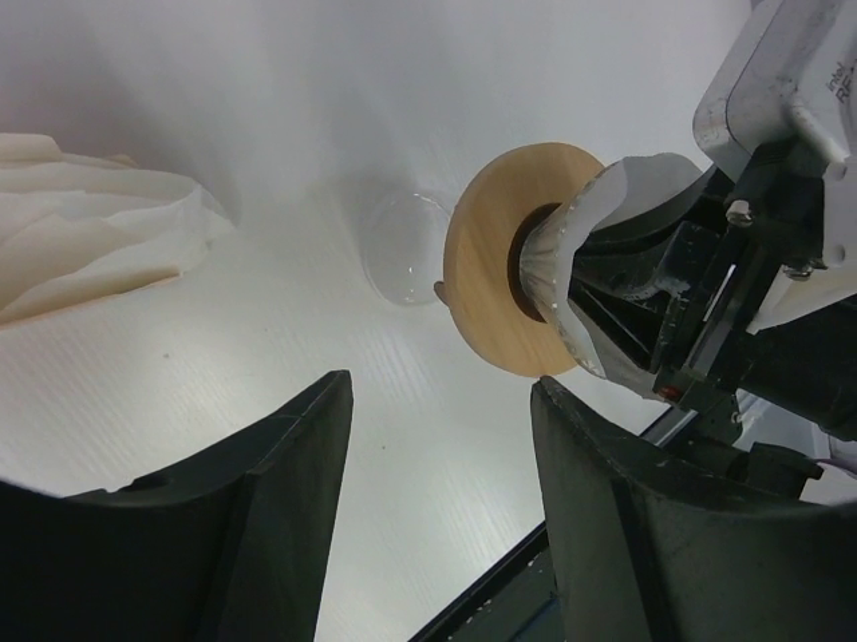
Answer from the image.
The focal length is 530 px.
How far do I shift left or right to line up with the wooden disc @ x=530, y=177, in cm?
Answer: right 4 centimetres
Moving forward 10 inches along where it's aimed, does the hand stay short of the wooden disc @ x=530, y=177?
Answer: no
